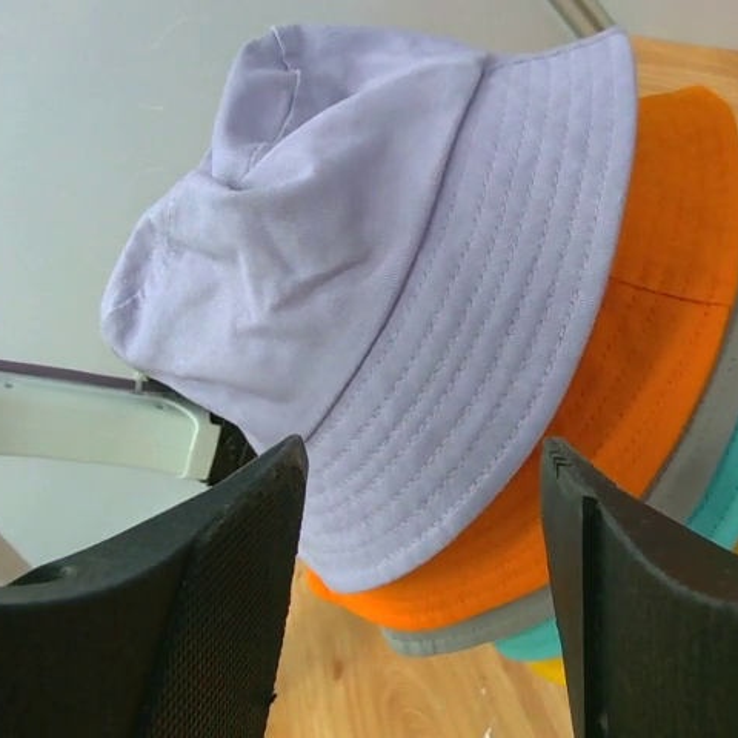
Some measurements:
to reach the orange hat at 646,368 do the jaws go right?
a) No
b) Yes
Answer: b
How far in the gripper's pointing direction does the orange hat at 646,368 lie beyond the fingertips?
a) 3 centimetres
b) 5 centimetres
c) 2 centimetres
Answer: b
